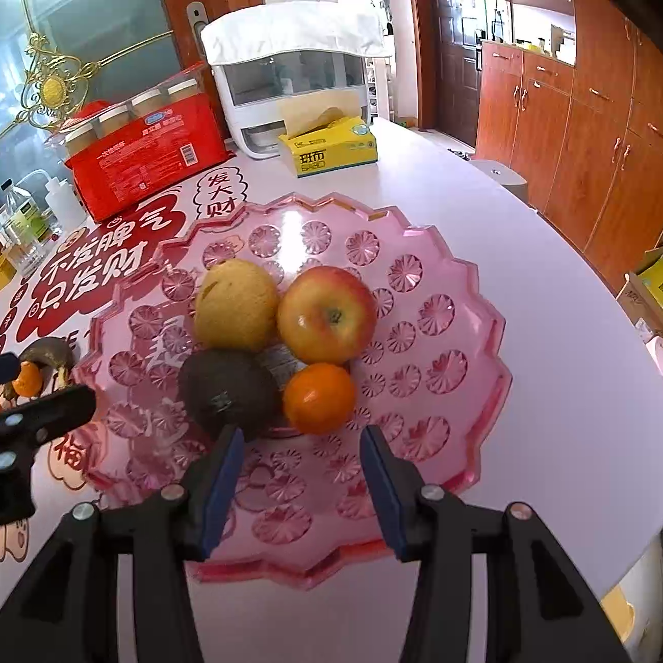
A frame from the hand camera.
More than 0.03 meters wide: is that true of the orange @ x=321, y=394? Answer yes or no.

Yes.

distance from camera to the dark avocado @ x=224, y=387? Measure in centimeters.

17.0 centimeters.

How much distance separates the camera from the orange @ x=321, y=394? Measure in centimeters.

17.0 centimeters.

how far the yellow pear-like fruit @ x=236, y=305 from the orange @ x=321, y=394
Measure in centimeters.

7.7 centimeters.

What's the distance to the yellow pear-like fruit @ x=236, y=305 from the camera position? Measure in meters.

0.191 meters.

